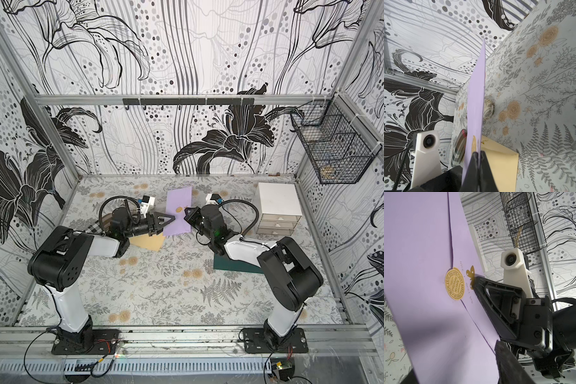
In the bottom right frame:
**Question:** Relative to my fingertips, how far to the side is the round gold sticker at (455, 286)? In centimetres, please. Number only. Positive means right.
**Answer:** -0.9

**Question:** How much distance separates the camera from the round gold sticker at (455, 286)? In centimetres, please. Number only.
**Answer:** 10.5

